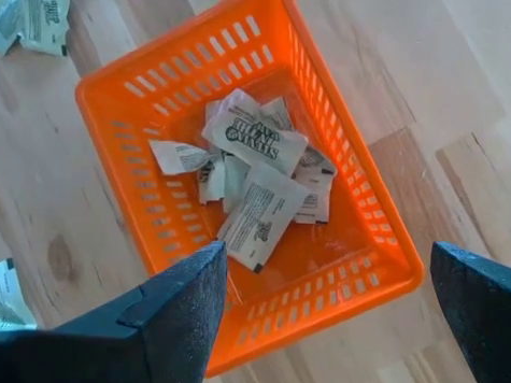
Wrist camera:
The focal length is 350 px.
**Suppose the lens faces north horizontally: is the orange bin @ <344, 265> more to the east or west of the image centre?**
east

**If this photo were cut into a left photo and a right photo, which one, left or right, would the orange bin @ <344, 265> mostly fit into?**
right

